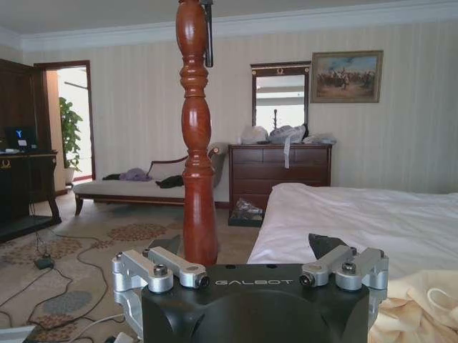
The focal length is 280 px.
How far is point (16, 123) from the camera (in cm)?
395.3
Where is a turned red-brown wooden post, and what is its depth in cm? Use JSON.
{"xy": [199, 230], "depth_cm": 75.4}
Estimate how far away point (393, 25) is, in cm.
330.6
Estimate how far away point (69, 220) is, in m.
3.27
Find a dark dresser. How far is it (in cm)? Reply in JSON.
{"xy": [256, 166], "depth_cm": 329.3}
